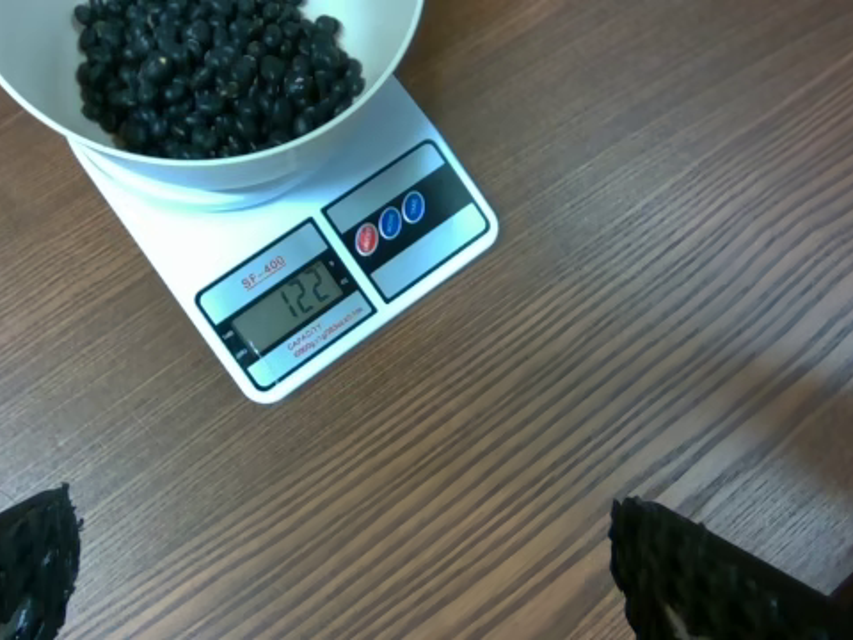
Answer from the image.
Operator: For the next grasp on the bowl at (23, 32), shift left or shift right?
Robot: From what I can see, left.
Operator: Tell me how much farther the gripper must advance to line up with the scale at (295, 272).
Robot: Roughly 18.4 cm ahead of the tips.
Operator: How far left/right must the TCP travel to sit in line with the scale at (295, 272)?
Robot: About 2.9 cm left, I think.
